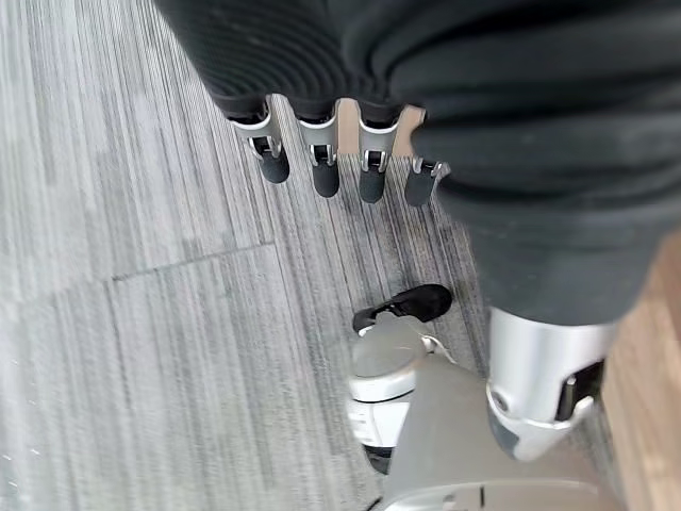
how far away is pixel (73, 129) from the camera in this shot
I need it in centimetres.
67.6 cm
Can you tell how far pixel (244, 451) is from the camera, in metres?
0.601 m
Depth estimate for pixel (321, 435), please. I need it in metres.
0.601 m
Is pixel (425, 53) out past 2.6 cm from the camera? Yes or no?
Yes
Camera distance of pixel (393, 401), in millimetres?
256 mm
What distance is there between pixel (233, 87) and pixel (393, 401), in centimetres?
23.2 cm
